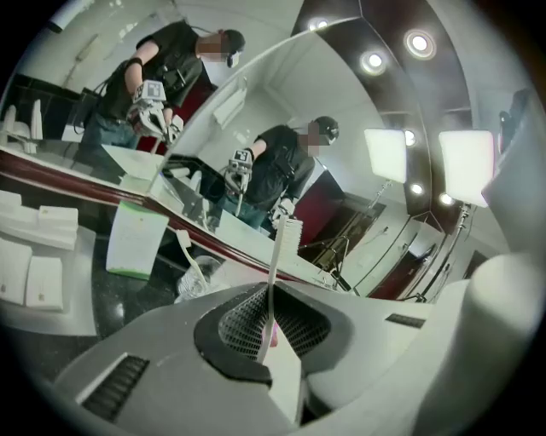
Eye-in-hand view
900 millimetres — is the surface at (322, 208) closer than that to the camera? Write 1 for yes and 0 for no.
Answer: 0
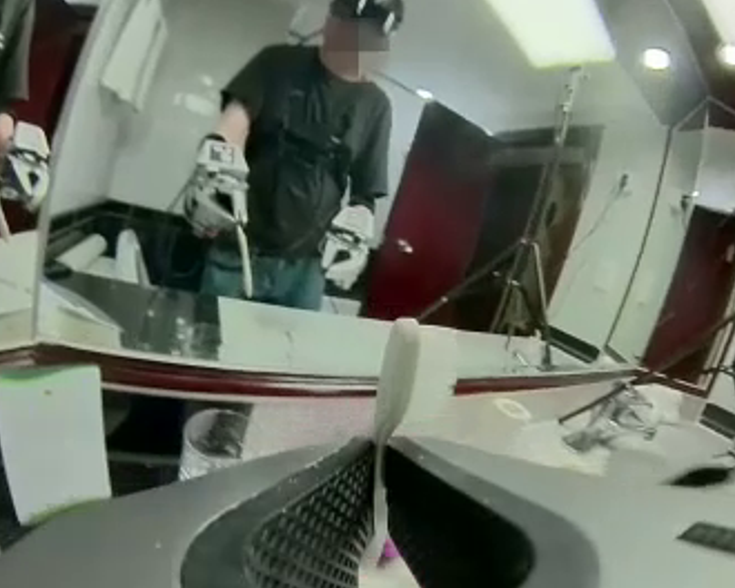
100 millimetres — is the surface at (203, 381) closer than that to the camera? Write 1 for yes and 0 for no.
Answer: 0
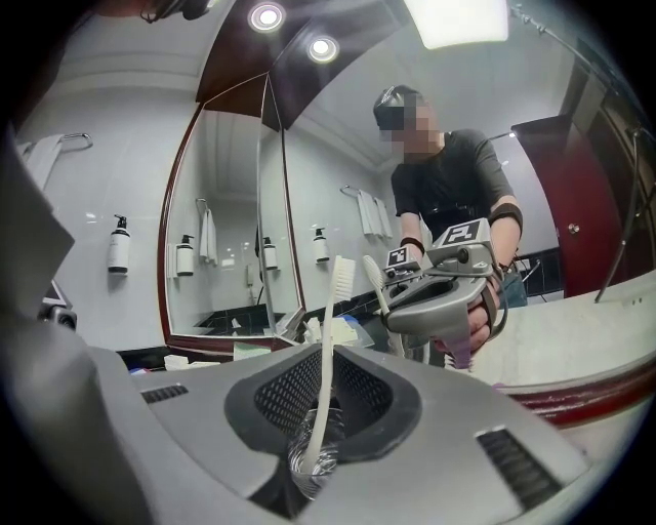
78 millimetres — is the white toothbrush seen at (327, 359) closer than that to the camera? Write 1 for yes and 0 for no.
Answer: 0
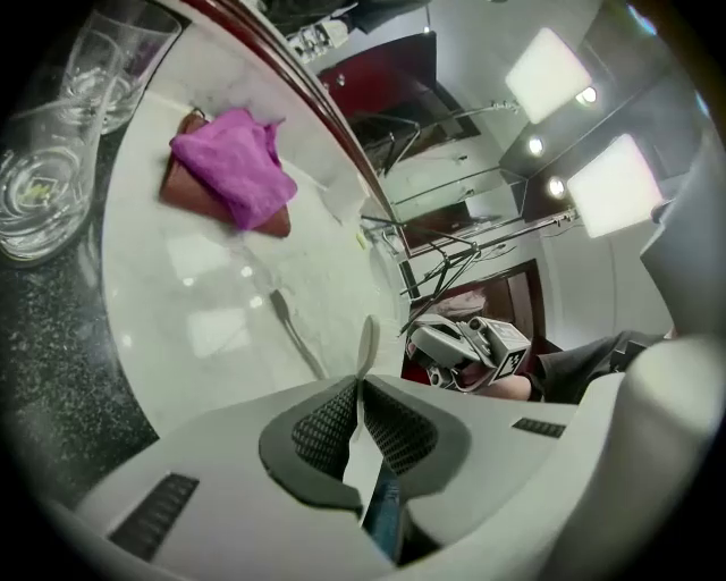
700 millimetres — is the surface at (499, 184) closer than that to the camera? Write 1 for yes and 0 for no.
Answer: 0
